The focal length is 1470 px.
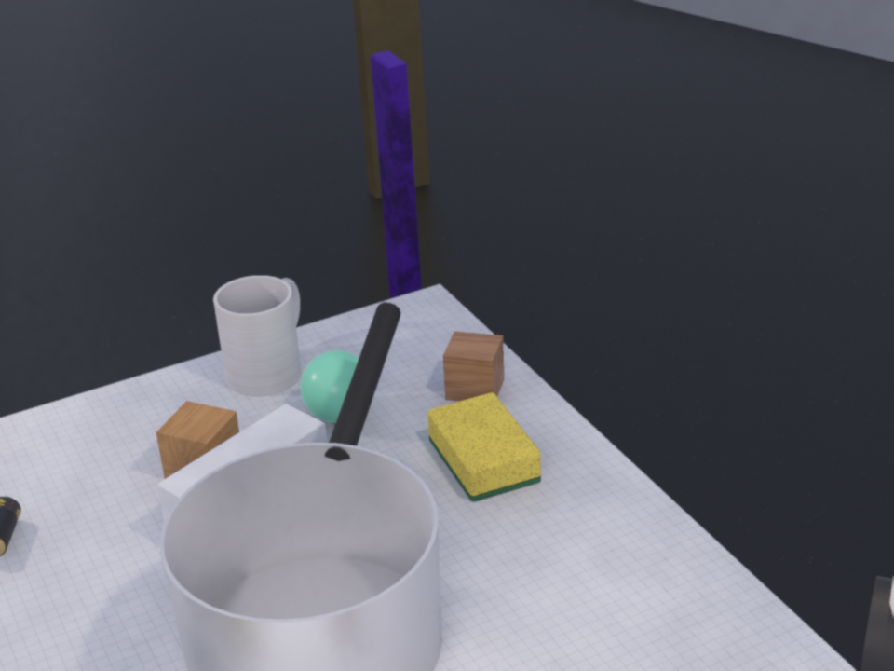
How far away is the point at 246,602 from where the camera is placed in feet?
3.781

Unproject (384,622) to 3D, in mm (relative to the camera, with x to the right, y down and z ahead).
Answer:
(-43, 195, 1000)

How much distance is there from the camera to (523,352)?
111.78 inches

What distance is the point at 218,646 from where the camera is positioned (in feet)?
3.291

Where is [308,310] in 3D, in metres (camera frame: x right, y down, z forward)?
(-0.284, -0.051, 3.013)

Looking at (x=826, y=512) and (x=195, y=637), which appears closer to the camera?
(x=195, y=637)

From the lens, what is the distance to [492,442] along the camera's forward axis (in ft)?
4.152

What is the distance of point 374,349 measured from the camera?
1213 millimetres

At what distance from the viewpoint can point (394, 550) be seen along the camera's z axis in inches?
45.74

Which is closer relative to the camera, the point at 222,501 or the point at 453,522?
the point at 222,501

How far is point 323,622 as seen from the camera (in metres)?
0.975

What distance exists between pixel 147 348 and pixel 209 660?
1959 mm

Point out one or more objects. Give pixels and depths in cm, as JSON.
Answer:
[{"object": "pot", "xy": [310, 552], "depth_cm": 119.0}, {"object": "mug", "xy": [260, 336], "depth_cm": 136.7}]

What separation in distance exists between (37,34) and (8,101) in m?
0.515

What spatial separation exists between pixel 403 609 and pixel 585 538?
24.1 cm

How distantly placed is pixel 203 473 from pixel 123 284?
2.003 m

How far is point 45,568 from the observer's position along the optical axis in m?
1.204
